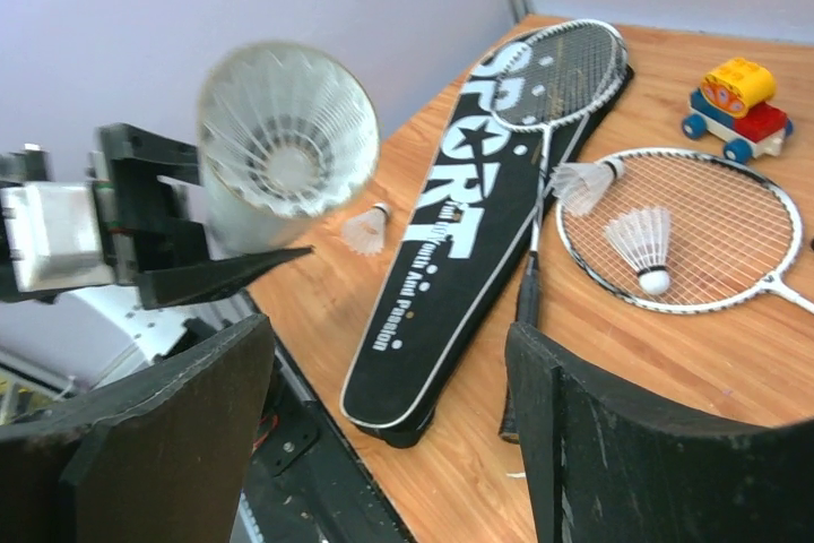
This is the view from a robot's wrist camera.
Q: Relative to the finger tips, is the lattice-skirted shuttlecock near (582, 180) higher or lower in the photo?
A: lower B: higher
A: B
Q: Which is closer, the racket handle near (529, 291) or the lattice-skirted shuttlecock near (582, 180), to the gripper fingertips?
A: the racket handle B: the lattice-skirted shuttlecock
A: A
